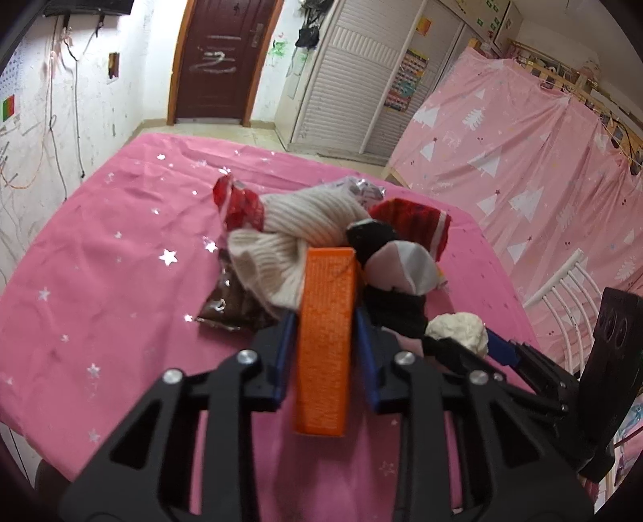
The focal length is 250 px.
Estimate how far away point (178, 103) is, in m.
1.815
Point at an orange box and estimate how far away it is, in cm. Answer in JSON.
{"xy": [331, 269], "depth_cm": 11.4}
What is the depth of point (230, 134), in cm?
206.1
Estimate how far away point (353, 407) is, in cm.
12.6
